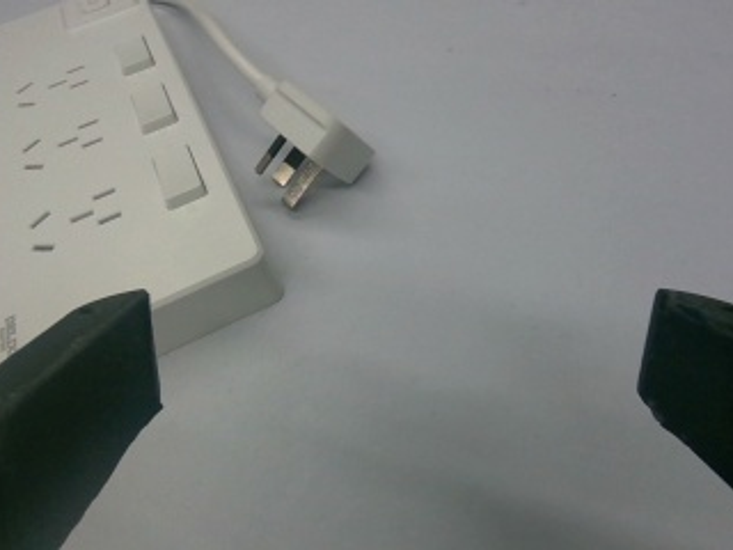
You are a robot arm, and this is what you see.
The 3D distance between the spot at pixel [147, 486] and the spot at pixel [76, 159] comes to 125 mm.
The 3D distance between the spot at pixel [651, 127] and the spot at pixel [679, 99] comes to 22 mm.
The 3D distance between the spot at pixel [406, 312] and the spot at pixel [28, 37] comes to 238 mm.
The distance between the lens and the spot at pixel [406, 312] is 164 mm.
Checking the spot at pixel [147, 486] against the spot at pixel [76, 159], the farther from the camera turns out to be the spot at pixel [76, 159].
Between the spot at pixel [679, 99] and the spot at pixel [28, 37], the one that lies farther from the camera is the spot at pixel [28, 37].
